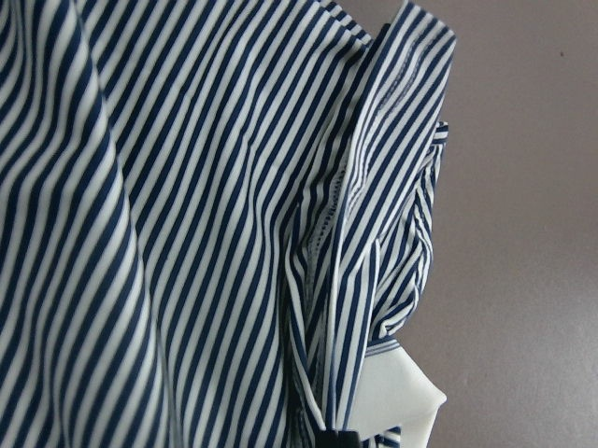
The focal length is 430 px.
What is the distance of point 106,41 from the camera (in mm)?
164

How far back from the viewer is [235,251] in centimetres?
17.3

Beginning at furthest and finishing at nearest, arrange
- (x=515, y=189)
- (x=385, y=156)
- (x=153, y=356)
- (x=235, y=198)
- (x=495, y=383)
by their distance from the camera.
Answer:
(x=515, y=189) > (x=495, y=383) > (x=385, y=156) > (x=235, y=198) > (x=153, y=356)

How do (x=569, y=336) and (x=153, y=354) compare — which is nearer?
(x=153, y=354)

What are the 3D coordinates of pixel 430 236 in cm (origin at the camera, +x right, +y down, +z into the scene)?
(6.6, 0.7, 22.0)

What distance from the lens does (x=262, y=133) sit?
0.19 m

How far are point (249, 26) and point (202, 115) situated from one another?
4.7 centimetres

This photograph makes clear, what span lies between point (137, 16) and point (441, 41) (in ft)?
0.46

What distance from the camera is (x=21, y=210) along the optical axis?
15.0 centimetres

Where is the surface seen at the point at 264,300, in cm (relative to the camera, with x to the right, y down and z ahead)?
(-1.4, 3.1, 17.5)

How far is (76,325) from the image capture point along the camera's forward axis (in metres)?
0.15

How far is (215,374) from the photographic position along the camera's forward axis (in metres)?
0.17

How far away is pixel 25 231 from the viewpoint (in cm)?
15.1

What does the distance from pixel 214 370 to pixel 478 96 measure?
213mm

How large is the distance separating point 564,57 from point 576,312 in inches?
6.97

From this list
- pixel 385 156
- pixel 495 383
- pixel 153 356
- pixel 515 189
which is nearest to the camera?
pixel 153 356

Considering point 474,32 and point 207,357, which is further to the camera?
point 474,32

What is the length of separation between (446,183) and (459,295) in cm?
6.2

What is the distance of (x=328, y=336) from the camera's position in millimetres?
172

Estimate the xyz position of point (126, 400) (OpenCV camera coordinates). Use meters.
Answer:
(-0.060, 0.062, 0.149)

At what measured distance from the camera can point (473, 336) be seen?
0.24 m

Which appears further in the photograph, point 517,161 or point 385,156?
point 517,161
